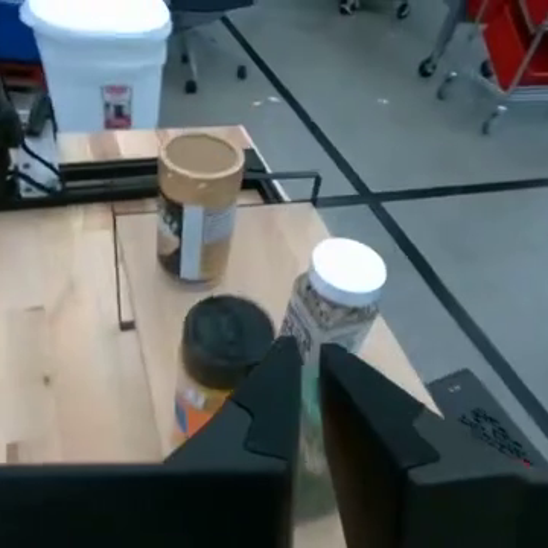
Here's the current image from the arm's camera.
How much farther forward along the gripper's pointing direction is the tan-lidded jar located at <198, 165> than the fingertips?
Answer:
244 millimeters more.
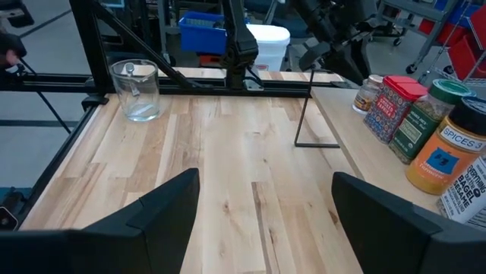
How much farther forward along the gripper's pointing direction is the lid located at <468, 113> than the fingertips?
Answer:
140 millimeters more.
